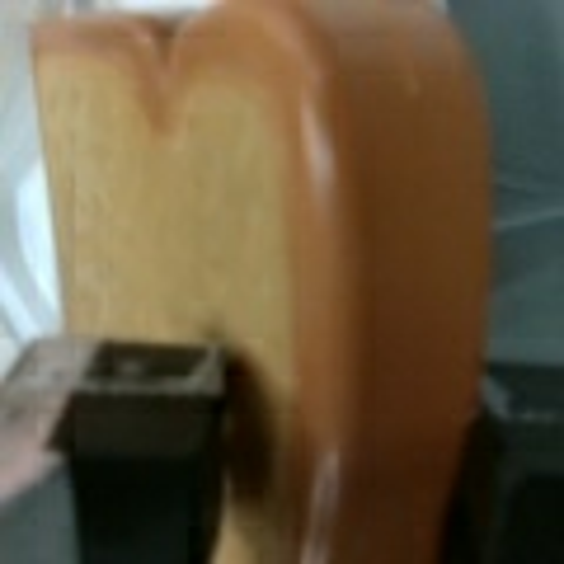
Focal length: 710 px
[request] Which is closer to where the photo was taken from, the point at [138, 129] or the point at [528, 303]?
[reply] the point at [138, 129]
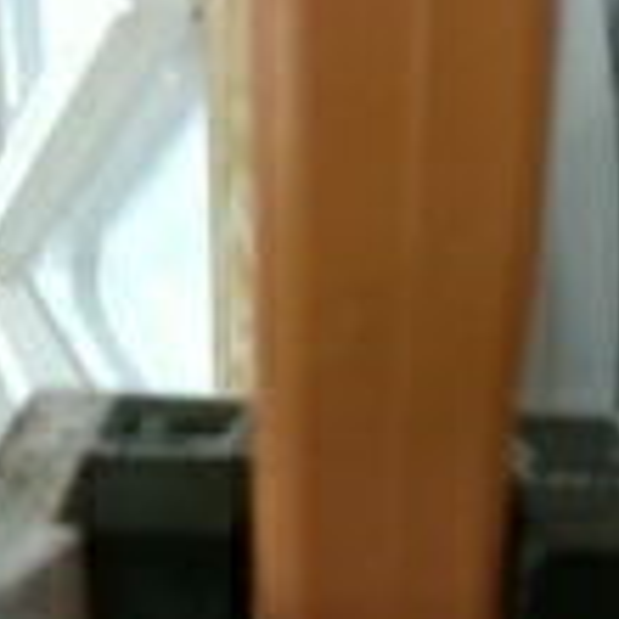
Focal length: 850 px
[request] Which is closer to where the photo was taken from, the point at [188, 334] or the point at [599, 267]?
[reply] the point at [599, 267]
